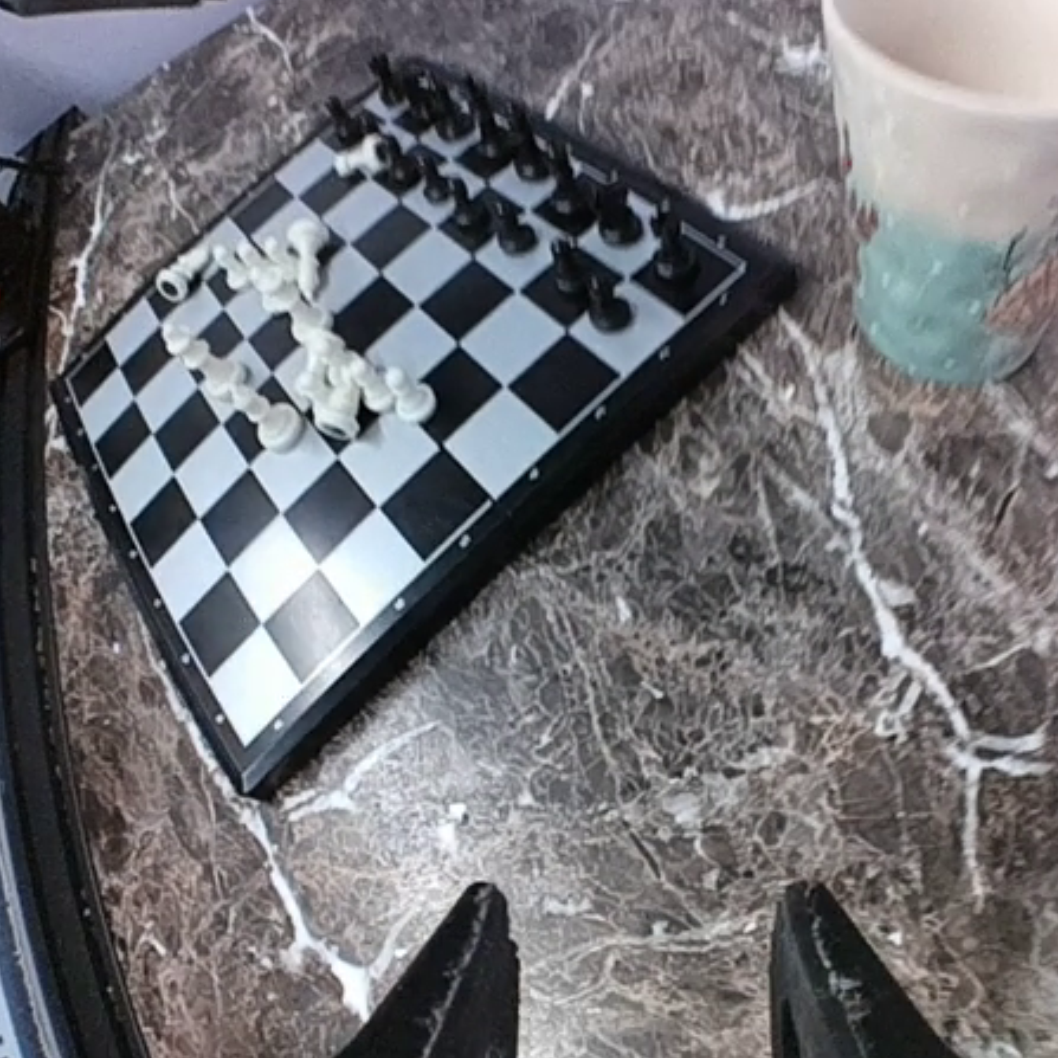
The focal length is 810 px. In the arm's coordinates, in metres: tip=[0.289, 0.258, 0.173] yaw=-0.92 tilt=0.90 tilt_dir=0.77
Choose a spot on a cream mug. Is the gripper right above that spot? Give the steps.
Cream mug: pixel (997, 62)
Spot straight below the gripper: (720, 889)
Offset right in the image ≈ 0.107 m
Offset up in the image ≈ 0.224 m
Image right, in the arm's axes = (cos(yaw), sin(yaw)) = (cos(-0.92), sin(-0.92)) = (0.606, -0.796)
Image up, in the arm's axes = (-sin(yaw), cos(yaw)) = (0.796, 0.606)
Move = offset right · image right + offset up · image up = 0.107 · (0.606, -0.796) + 0.224 · (0.796, 0.606) = (0.243, 0.051) m
Goal = tip + move = (0.289, 0.258) + (0.243, 0.051) = (0.532, 0.309) m
Distance to move = √(0.243² + 0.051²) = 0.248 m
Lined up (within 0.02 m)? 0.248 ≥ 0.02, so no
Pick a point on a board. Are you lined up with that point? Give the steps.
Board: pixel (297, 571)
Spot straight below the gripper: (720, 889)
Offset right in the image ≈ -0.152 m
Offset up in the image ≈ 0.108 m
Image right, in the arm's axes = (cos(yaw), sin(yaw)) = (cos(-0.92), sin(-0.92)) = (0.606, -0.796)
Image up, in the arm's axes = (-sin(yaw), cos(yaw)) = (0.796, 0.606)
Move = offset right · image right + offset up · image up = -0.152 · (0.606, -0.796) + 0.108 · (0.796, 0.606) = (-0.006, 0.186) m
Goal = tip + move = (0.289, 0.258) + (-0.006, 0.186) = (0.283, 0.444) m
Distance to move = √((-0.006)² + 0.186²) = 0.186 m
Lined up (within 0.02 m)? 0.186 ≥ 0.02, so no
